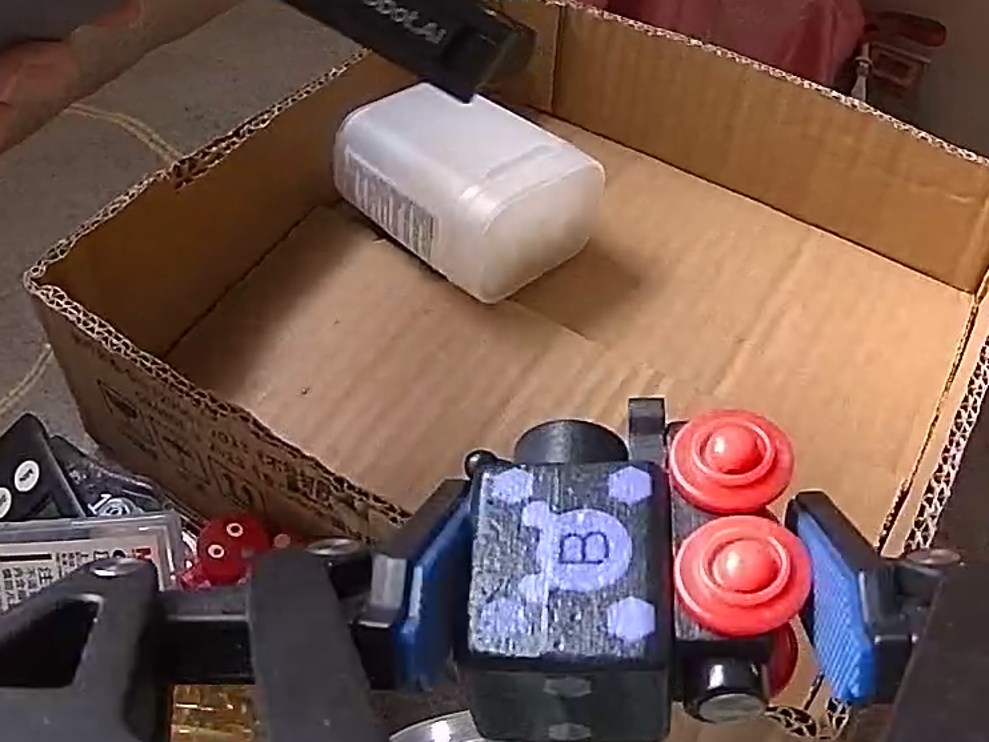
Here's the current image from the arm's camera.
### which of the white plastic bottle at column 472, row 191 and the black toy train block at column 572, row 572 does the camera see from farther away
The white plastic bottle lies farther out.

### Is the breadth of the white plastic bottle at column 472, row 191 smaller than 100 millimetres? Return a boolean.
true

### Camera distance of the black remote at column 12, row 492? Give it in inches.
10.5 inches, roughly.

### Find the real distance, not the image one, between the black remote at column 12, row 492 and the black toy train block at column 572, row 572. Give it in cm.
My estimate is 24.1 centimetres.

